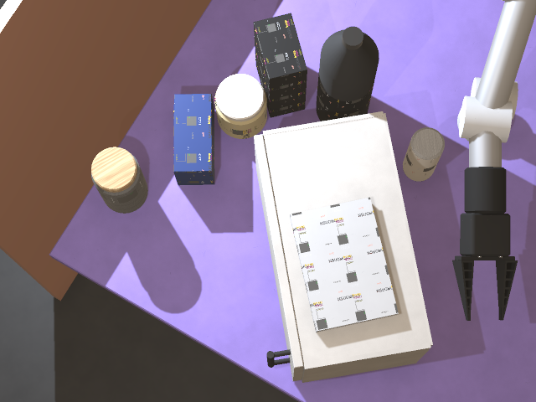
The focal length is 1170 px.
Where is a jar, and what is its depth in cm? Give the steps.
Position in the image: (119, 180)
Edges: (98, 190), (140, 169)
Size in the image = √((140 - 98)² + (190 - 169)²) = 47 px
Physical size ≈ 7.3 cm
Distance = focal length × physical size / size in the image = 1170 × 7.3 / 47 = 181.7 cm
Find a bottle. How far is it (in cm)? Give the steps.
Position in the image: (346, 74)
Edges: (319, 72), (374, 77)
Size in the image = √((374 - 319)² + (77 - 72)²) = 55 px
Physical size ≈ 8.4 cm
Distance = focal length × physical size / size in the image = 1170 × 8.4 / 55 = 178.7 cm
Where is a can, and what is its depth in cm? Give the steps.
Position in the image: (423, 154)
Edges: (408, 147), (438, 161)
Size in the image = √((438 - 408)² + (161 - 147)²) = 33 px
Physical size ≈ 5.1 cm
Distance = focal length × physical size / size in the image = 1170 × 5.1 / 33 = 180.8 cm
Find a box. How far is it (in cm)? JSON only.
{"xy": [280, 64], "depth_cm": 179.3}
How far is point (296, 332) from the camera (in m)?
1.681
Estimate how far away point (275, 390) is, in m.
2.724
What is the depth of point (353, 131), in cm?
175.7
